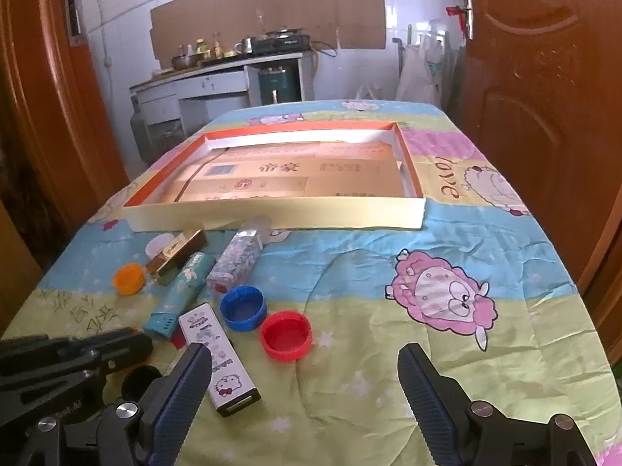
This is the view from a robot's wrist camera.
how wide the blue cap at <242, 308> is? Answer: About 1.2 in, judging by the image.
Any idea how wide the red bottle cap at <286, 332> is? Answer: Something like 1.2 in.
how far away is the red bottle cap at <286, 332> from the camera in this shot Answer: I'd say 7.3 in.
